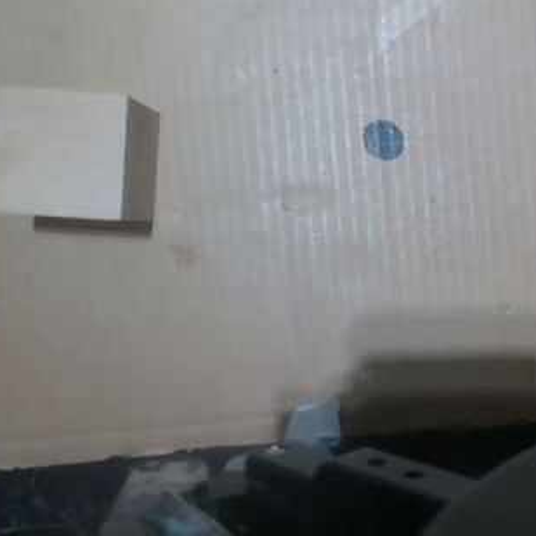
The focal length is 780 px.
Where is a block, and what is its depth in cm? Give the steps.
Position in the image: (75, 137)
Edge pixels: (69, 218), (78, 91)
Apparent size = sqrt((78 - 69)^2 + (218 - 91)^2) = 127 px
True size ≈ 5.7 cm
Depth = focal length * true size / apparent size = 780 * 5.7 / 127 = 35.0 cm
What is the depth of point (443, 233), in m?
0.42
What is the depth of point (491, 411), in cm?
41.7
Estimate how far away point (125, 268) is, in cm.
41.8
